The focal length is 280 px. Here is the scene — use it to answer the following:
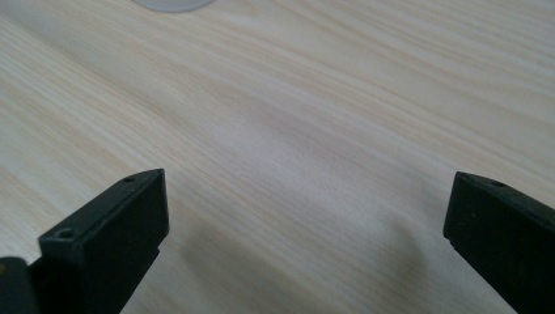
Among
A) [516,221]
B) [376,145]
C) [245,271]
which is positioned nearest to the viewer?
[516,221]

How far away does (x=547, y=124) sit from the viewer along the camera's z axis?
0.428ft

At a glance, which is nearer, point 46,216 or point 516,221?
point 516,221

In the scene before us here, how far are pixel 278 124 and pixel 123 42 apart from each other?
9.2cm

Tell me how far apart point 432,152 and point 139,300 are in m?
0.128

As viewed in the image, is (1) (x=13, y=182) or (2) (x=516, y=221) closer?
(2) (x=516, y=221)

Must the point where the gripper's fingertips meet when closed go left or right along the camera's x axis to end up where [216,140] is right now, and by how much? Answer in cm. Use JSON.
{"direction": "left", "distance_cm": 3.4}

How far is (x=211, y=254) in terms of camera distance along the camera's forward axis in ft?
0.335

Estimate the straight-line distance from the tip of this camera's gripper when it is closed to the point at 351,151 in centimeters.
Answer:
2.7

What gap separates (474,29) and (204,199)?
0.553ft

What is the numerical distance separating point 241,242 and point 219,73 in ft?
0.262

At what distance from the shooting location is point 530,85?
0.140m

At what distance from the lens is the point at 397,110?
13.1 cm

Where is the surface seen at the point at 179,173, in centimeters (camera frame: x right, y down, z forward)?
(-3.9, 0.6, 11.5)

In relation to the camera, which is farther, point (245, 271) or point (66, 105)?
point (66, 105)

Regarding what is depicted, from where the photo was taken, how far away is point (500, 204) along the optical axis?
0.229ft

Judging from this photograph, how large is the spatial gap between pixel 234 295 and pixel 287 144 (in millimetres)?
61

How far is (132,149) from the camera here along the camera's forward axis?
4.66 inches

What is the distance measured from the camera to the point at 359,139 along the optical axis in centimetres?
12.4

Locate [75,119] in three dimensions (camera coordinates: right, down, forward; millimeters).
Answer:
(-88, -17, 123)

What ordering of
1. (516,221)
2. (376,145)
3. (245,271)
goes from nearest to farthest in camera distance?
(516,221) < (245,271) < (376,145)

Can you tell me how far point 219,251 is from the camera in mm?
103

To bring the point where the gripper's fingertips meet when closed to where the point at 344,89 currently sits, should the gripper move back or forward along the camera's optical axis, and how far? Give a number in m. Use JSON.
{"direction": "forward", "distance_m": 0.023}

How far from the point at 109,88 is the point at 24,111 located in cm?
3.6

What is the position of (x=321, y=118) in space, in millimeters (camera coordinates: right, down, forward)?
(20, -18, 128)

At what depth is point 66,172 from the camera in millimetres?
113

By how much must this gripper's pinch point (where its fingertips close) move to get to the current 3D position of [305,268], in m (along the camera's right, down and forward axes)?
(0.001, 0.031, -0.011)
